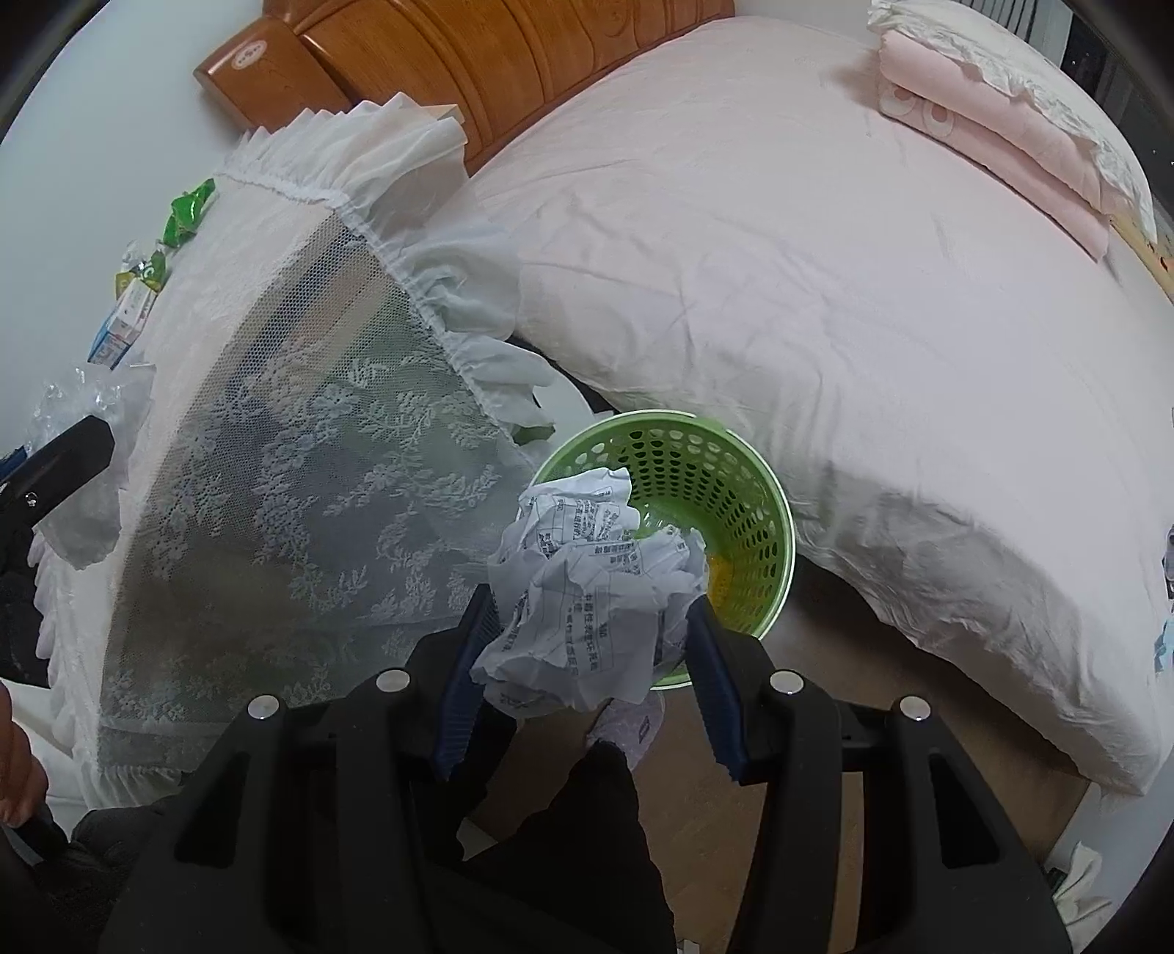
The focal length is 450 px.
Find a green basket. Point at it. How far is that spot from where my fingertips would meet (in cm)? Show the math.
Where the fingertips would meet: pixel (589, 608), depth ≈ 12.9 cm
Green basket: pixel (695, 475), depth ≈ 54.3 cm
Ahead = object depth − fingertip depth = 54.3 − 12.9 = 41.4 cm
Right of the fingertips ≈ 13.2 cm
Down from the fingertips ≈ -4.7 cm
Total distance = √(ahead² + right² + down²) = √(41.4² + 13.2² + (-4.7)²) = 43.7 cm
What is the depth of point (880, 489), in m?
0.408
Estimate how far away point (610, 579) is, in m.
0.090
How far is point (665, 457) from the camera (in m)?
0.521
